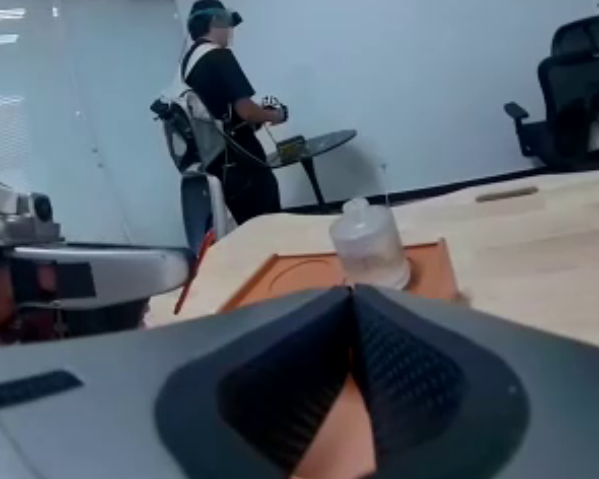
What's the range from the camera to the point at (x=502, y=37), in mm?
It's 1339 mm away.
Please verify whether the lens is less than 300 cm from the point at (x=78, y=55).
Yep
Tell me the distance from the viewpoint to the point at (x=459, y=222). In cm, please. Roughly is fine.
Approximately 49 cm.
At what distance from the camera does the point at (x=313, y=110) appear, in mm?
Looks like 2254 mm.
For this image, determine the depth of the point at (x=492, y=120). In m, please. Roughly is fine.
It's 1.66 m away.
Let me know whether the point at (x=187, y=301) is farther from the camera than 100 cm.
Nope
